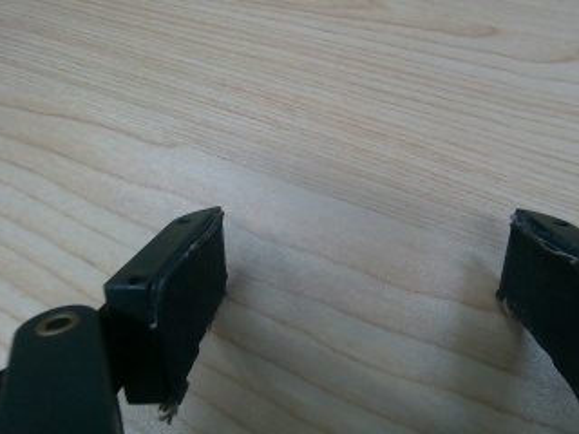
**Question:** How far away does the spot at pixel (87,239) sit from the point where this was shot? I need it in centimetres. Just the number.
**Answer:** 11.8

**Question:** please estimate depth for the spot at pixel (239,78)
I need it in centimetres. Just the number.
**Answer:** 14.3

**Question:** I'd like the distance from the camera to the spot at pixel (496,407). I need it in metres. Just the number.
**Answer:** 0.088

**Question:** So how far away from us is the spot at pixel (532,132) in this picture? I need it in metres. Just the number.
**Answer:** 0.123

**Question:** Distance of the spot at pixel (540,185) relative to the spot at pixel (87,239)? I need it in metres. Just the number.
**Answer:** 0.135

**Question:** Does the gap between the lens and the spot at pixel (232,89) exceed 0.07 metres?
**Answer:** Yes.

